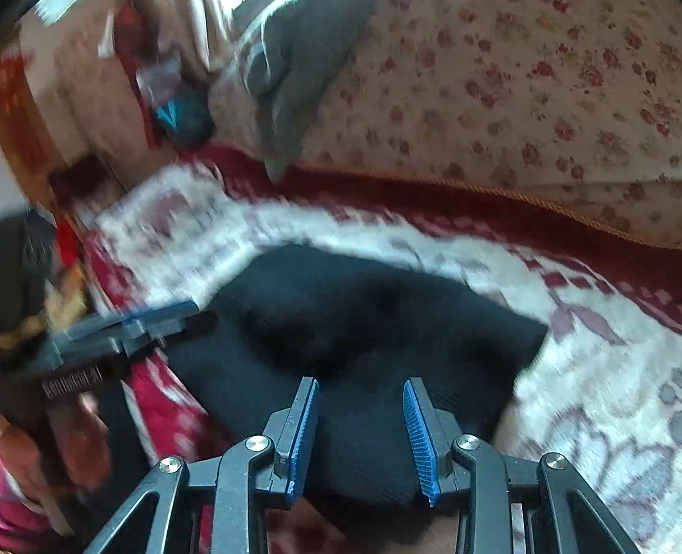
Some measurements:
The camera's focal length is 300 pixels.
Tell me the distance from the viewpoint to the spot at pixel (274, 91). Around 57.2 centimetres
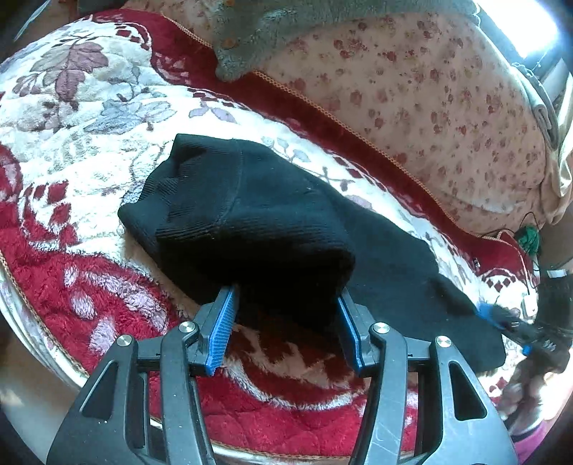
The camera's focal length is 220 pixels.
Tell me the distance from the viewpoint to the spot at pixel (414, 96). Around 33.6 centimetres
